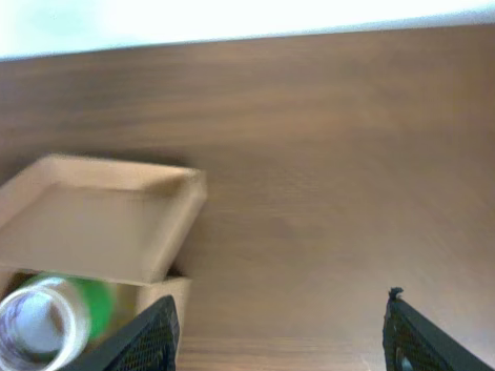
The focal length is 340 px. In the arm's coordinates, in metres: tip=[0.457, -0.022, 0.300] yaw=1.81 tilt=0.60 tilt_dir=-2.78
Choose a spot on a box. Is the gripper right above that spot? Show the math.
Box: pixel (89, 217)
Spot straight below the gripper: (305, 262)
Offset right in the picture ≈ -0.253 m
Offset up in the picture ≈ 0.050 m
Picture right, in the arm's axes = (cos(yaw), sin(yaw)) = (cos(1.81), sin(1.81)) = (-0.237, 0.972)
Picture up, in the arm's axes = (-sin(yaw), cos(yaw)) = (-0.972, -0.237)
Move = offset right · picture right + offset up · picture up = -0.253 · (-0.237, 0.972) + 0.050 · (-0.972, -0.237) = (0.011, -0.258) m
New position = tip + move = (0.457, -0.022) + (0.011, -0.258) = (0.468, -0.280) m
Distance to move = √(0.011² + (-0.258)²) = 0.258 m
Lined up (within 0.02 m)? 0.258 ≥ 0.02, so no
